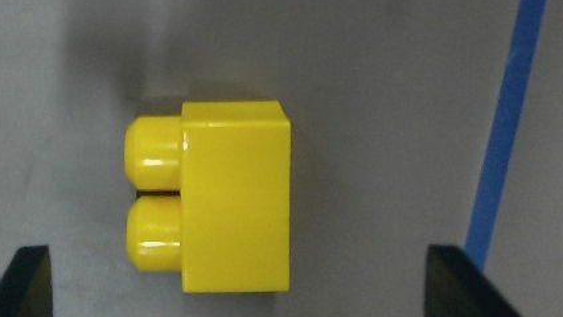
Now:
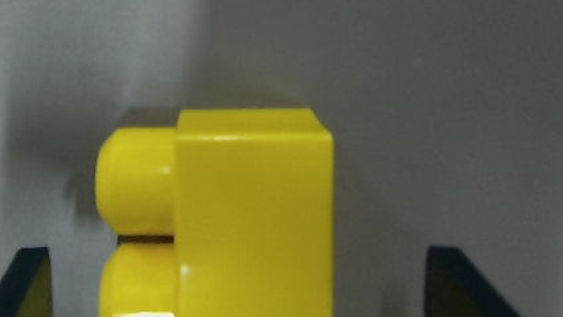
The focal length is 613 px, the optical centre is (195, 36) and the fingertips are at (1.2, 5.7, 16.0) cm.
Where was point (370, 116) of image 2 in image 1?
[322, 106]
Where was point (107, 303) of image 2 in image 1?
[132, 236]
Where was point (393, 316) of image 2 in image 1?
[339, 247]
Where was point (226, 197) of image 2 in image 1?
[216, 165]
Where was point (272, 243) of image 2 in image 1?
[248, 196]
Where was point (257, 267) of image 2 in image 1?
[237, 211]
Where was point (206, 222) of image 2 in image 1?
[202, 182]
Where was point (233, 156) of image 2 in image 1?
[221, 137]
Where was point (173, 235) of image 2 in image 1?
[178, 191]
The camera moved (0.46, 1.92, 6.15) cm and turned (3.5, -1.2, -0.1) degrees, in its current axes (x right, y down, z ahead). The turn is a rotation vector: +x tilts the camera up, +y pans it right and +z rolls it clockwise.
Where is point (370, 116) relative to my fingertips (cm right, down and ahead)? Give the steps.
In image 1: (322, 106)
Lens distortion: small
Without the rotation = (322, 106) rotated by (-3.5, 1.2, 0.1) degrees = (336, 145)
Shift in x = 336 - 370 = -34 px
Pixels from centre = 336 - 195 = 141 px
Depth = (focal length * move right - pixels from centre * move ahead) / shift = (613 * 0.46 - 141 * 6.15) / (-34) = (281.98 - 867.15) / (-34) = -585.17 / (-34) = 17.2 cm
Right of the camera = (x - centre x) * depth / focal length = (370 - 195) * 17.2 / 613 = 4.9 cm
Down from the camera = (y - centre y) * depth / focal length = (116 - 36) * 17.2 / 613 = 2.2 cm
Offset = (right, down, depth) - fingertips = (4.9, 2.2, 17.2) - (1.2, 5.7, 16.0) = (3.7, -3.5, 1.2) cm
Between the fingers? no
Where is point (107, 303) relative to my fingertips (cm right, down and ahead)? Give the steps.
In image 1: (132, 236)
Lens distortion: small
Without the rotation = (132, 236) rotated by (-3.5, 1.2, 0.1) degrees = (143, 278)
Shift in x = 143 - 107 = 36 px
Pixels from centre = 143 - 195 = -52 px
Depth = (focal length * move right - pixels from centre * move ahead) / shift = (613 * 0.46 - (-52) * 6.15) / 36 = (281.98 - (-319.8)) / 36 = 601.78 / 36 = 16.7 cm
Right of the camera = (x - centre x) * depth / focal length = (107 - 195) * 16.7 / 613 = -2.4 cm
Down from the camera = (y - centre y) * depth / focal length = (303 - 36) * 16.7 / 613 = 7.3 cm
Offset = (right, down, depth) - fingertips = (-2.4, 7.3, 16.7) - (1.2, 5.7, 16.0) = (-3.6, 1.6, 0.7) cm
Between the fingers? maybe
